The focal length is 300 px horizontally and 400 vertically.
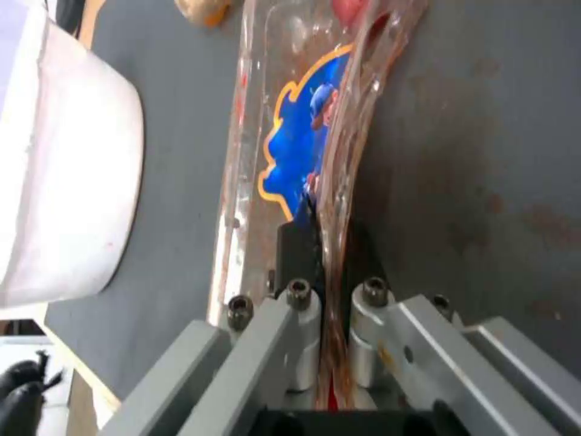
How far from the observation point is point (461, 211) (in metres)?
0.102

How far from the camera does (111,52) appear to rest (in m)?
0.359

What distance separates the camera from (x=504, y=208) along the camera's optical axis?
0.311 ft

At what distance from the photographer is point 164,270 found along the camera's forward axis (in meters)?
0.221

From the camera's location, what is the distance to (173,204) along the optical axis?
22.2 cm

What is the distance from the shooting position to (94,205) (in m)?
0.243

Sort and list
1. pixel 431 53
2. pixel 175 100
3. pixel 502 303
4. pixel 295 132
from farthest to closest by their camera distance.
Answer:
1. pixel 175 100
2. pixel 295 132
3. pixel 431 53
4. pixel 502 303

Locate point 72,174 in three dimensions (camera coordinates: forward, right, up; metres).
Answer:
(0.227, -0.169, 0.026)

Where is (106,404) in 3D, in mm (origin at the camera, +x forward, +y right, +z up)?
(261, -165, -125)

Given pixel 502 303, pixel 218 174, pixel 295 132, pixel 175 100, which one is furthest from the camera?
pixel 175 100

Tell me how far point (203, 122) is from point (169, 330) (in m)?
0.113

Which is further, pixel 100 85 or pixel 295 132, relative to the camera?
pixel 100 85

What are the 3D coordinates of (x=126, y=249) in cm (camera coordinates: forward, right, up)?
(26.6, -15.0, -2.0)

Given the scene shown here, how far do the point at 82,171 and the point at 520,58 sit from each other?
0.278 metres

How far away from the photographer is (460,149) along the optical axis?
10.5cm

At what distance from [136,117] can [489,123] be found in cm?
28.0

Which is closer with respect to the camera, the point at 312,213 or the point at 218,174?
the point at 312,213

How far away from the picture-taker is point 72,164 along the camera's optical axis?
0.226 metres

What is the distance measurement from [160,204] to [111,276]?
0.090 metres

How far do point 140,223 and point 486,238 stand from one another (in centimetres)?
25.0

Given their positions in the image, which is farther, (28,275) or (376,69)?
(28,275)

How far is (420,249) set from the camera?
10.9cm

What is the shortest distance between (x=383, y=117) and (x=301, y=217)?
0.155 ft
